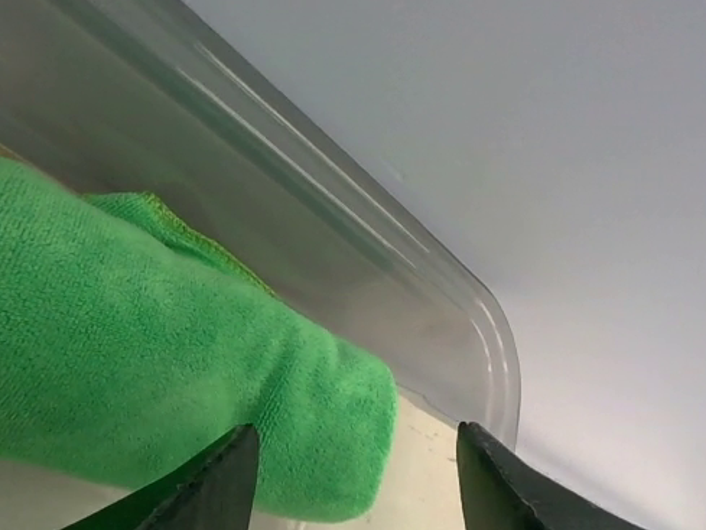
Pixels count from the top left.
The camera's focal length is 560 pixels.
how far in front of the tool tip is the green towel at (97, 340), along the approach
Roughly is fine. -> Around 2cm to go.
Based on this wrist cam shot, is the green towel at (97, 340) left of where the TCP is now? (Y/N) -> Y.
